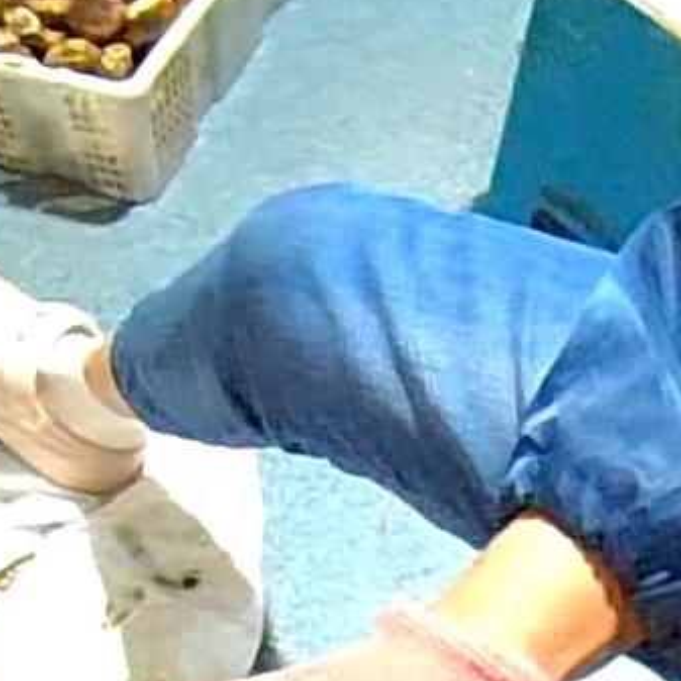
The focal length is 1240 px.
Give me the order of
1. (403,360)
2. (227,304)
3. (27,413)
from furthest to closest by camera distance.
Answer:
(27,413) → (227,304) → (403,360)

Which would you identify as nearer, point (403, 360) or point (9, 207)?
point (403, 360)

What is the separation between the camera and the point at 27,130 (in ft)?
3.574

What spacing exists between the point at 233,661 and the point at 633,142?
19.38 inches

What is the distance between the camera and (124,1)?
112.2cm

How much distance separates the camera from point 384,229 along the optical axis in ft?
1.623

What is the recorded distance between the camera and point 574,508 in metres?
0.327

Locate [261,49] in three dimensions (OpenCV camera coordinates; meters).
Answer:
(-0.079, -0.291, 1.226)

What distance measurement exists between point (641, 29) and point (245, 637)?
51.8cm

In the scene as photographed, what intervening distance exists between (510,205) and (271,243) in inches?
20.42

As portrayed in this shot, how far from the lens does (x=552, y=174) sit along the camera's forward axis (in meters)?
0.983

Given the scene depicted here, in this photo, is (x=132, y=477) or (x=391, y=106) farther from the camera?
(x=391, y=106)

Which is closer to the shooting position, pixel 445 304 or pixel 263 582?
pixel 445 304

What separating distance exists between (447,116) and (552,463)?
886 mm

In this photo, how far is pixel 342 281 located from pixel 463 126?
2.352ft

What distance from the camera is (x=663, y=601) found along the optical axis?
1.075 feet

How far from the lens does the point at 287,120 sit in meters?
1.178

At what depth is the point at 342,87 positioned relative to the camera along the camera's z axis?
119.3cm

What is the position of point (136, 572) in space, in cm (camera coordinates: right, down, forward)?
(-14.4, 16.3, 87.3)

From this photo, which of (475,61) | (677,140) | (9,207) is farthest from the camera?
(475,61)

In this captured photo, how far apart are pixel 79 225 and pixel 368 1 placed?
0.409 metres

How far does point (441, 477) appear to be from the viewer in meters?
0.493

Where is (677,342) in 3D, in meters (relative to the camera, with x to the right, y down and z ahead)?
(0.095, 0.000, 0.351)
